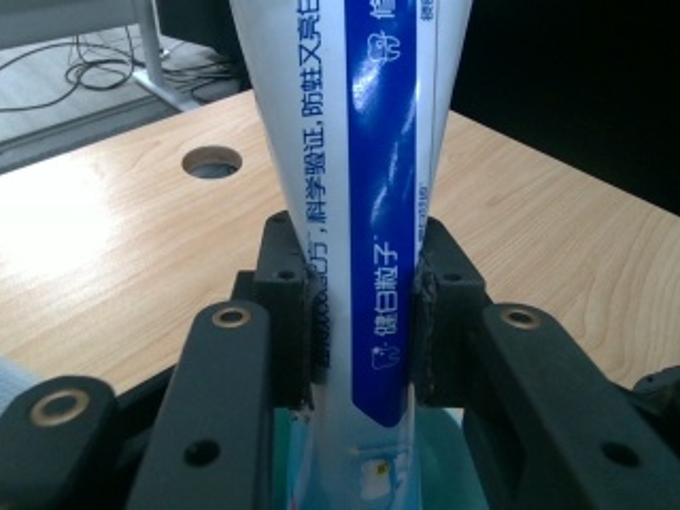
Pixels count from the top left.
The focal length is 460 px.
Query: From this vantage point, how far off is the blue-and-white tube at (370, 160)?
(A) 8.2cm
(B) 5.5cm
Result: (A)
Query: Depth estimate for the spot at pixel (147, 341), please.
(A) 25.0cm
(B) 45.2cm
Result: (A)
Query: Tell me the distance between the camera and the spot at pixel (481, 239).
(A) 34.4cm
(B) 22.0cm
(C) 14.0cm
Result: (A)
Query: How far from the camera would you say the spot at pixel (296, 251) is?
(A) 18.5cm
(B) 9.1cm
Result: (B)
